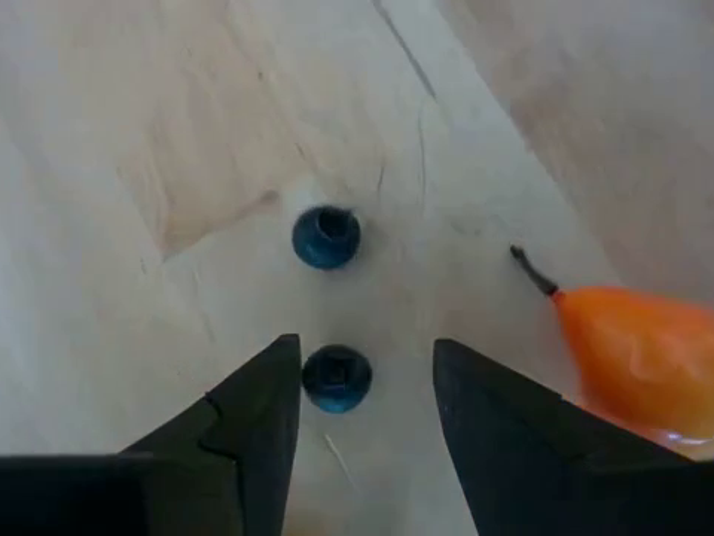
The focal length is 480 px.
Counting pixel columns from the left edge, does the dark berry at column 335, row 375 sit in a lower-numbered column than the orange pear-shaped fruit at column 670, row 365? yes
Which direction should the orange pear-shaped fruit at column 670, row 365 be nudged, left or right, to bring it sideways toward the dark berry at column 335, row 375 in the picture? left
